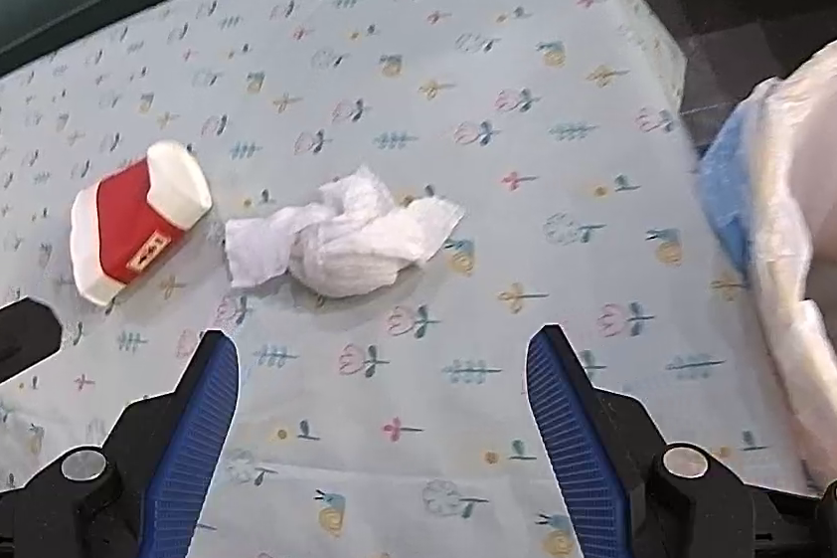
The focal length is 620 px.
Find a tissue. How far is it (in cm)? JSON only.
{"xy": [347, 243], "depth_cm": 27.8}
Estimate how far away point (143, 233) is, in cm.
32.2
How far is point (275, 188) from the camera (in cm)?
35.1
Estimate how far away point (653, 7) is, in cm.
90.0
